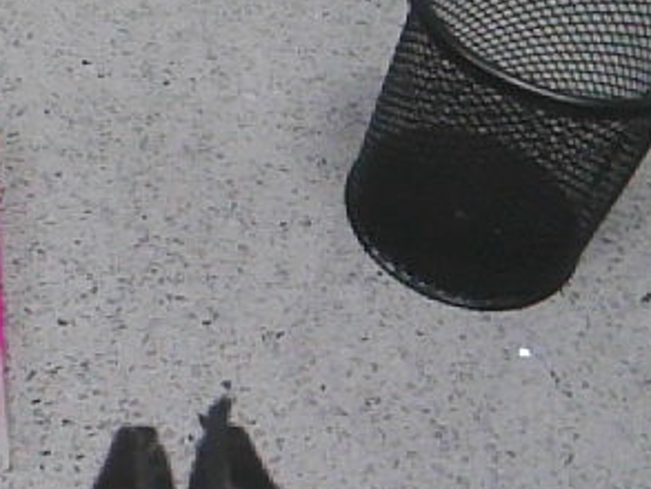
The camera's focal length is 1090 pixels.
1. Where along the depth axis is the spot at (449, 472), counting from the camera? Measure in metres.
Depth: 0.328 meters.
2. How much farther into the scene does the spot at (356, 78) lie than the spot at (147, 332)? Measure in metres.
That's about 0.092 meters.
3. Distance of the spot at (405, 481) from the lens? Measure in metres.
Maybe 0.323 meters.
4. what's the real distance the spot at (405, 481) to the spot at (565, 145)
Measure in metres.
I get 0.105 meters.
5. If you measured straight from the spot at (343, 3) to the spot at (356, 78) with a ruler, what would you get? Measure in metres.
Roughly 0.046 meters in a straight line.
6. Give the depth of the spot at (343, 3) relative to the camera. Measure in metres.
Maybe 0.455 meters.
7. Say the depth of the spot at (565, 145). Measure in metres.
The depth is 0.306 meters.
